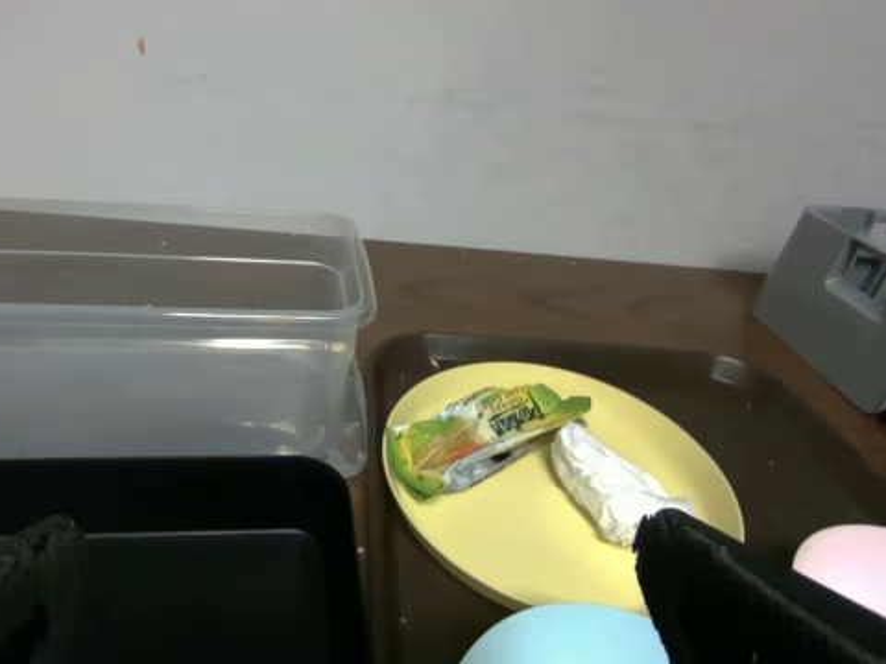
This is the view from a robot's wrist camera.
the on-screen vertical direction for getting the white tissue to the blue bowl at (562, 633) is down
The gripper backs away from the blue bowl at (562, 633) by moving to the left.
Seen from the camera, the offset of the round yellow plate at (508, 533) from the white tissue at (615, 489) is 5.3 centimeters to the left, 2.2 centimeters down and 0.2 centimeters forward.
